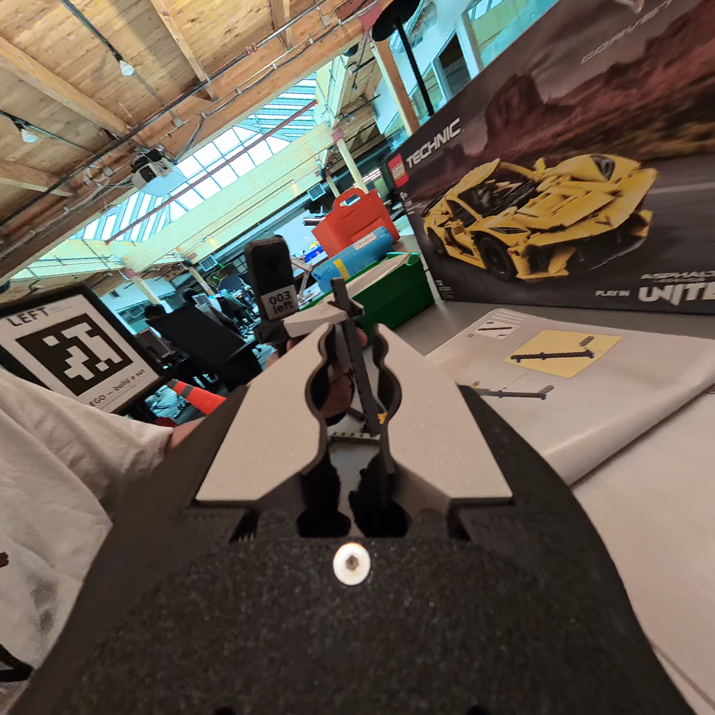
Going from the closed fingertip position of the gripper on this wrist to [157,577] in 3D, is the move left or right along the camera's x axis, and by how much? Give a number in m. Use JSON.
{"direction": "left", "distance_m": 0.033}

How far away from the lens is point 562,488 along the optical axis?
0.214ft

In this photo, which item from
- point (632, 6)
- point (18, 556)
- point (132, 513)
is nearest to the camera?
point (132, 513)

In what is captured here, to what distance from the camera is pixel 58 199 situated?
416.4 centimetres

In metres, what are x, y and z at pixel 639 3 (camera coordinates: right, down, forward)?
(0.176, -0.221, 0.187)

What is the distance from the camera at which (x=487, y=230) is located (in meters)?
0.39

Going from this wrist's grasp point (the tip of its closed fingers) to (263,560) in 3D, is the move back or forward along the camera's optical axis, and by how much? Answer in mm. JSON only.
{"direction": "back", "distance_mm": 102}

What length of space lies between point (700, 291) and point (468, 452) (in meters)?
0.31

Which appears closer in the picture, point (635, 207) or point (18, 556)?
point (635, 207)

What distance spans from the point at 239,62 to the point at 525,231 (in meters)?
5.51

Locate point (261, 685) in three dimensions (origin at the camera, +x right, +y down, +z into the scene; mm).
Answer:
(-12, 42, 38)

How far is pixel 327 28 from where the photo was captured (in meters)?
4.01

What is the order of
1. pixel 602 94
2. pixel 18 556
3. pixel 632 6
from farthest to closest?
pixel 18 556
pixel 602 94
pixel 632 6

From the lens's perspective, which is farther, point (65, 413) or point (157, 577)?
point (65, 413)

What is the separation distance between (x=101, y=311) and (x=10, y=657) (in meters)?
0.71

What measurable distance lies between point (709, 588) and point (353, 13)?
5.98 meters

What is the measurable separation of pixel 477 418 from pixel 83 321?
3.018 ft

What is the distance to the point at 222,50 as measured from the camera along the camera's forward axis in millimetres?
3775

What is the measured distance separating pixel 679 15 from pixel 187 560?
34.8 centimetres

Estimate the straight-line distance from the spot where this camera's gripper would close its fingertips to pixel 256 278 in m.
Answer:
0.20

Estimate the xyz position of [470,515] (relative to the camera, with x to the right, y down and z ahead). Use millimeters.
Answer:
(23, 32, 60)

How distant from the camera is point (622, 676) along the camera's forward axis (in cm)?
3.9

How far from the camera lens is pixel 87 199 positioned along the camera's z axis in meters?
4.08

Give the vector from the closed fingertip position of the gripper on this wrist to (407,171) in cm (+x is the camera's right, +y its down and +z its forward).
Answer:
(7.6, -26.6, 30.2)

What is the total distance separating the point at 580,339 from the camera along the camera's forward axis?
299 mm

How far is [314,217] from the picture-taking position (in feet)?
12.87
